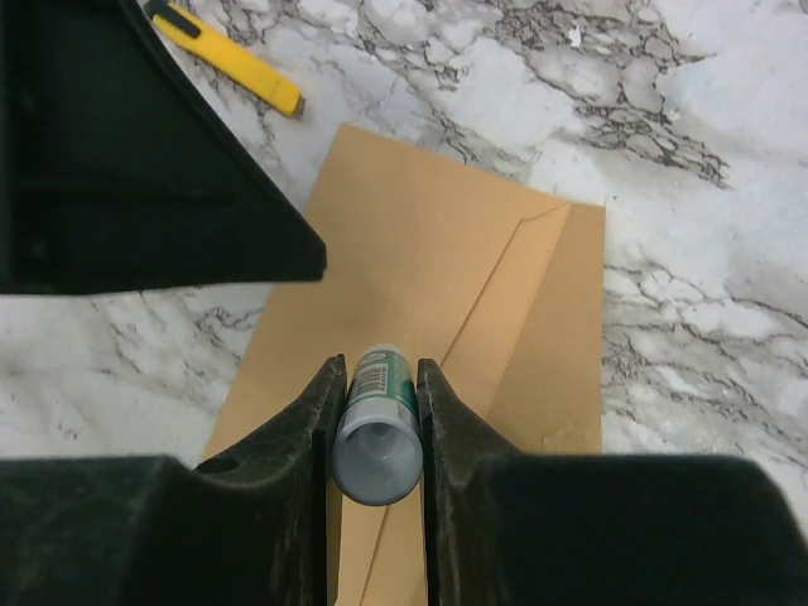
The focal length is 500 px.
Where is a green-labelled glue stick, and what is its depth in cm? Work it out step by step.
Location: (376, 436)
Endpoints: (338, 425), (418, 425)
Size in the image = 418 - 338 = 80 px
Physical size ≈ 1.7 cm
Distance from the camera = focal length × physical size / size in the image = 500 × 1.7 / 80 = 10.6 cm
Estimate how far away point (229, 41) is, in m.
0.239
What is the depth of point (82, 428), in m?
0.240
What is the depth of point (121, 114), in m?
0.113
